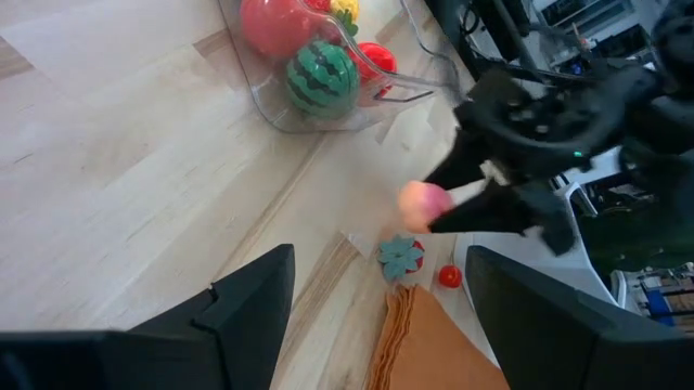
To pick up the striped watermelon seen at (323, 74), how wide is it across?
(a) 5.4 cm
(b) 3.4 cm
a
